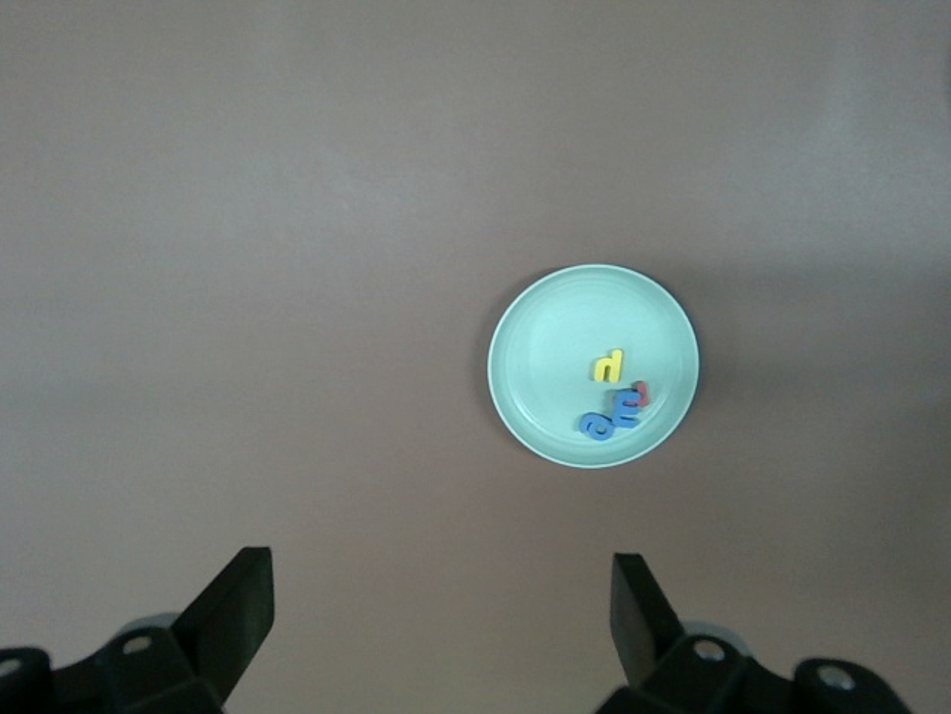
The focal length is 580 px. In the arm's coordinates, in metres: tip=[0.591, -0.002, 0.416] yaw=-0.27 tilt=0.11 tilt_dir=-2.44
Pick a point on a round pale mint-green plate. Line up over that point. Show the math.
Round pale mint-green plate: pixel (586, 311)
Where the gripper would land: (494, 356)
Gap right in the picture ≈ 0.090 m
Gap up in the picture ≈ 0.039 m
Picture right, in the arm's axes = (cos(yaw), sin(yaw)) = (cos(-0.27), sin(-0.27)) = (0.964, -0.267)
Picture up, in the arm's axes = (-sin(yaw), cos(yaw)) = (0.267, 0.964)
Move = gap right · picture right + gap up · picture up = 0.090 · (0.964, -0.267) + 0.039 · (0.267, 0.964) = (0.097, 0.014) m
Target = tip + move = (0.591, -0.002) + (0.097, 0.014) = (0.688, 0.012) m
Distance to move = √(0.097² + 0.014²) = 0.098 m
Lined up to begin with (within 0.02 m)? 0.098 ≥ 0.02, so no
